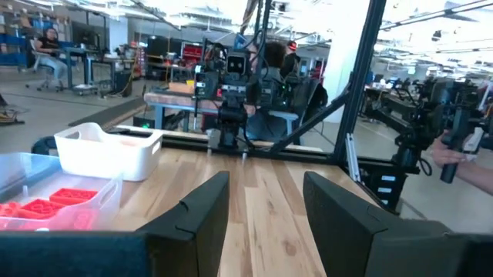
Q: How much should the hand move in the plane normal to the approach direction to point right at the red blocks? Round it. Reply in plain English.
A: Needs 0.31 m left and 0.16 m down to point at the red blocks.
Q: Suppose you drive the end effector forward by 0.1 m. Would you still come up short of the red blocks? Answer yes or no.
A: Yes.
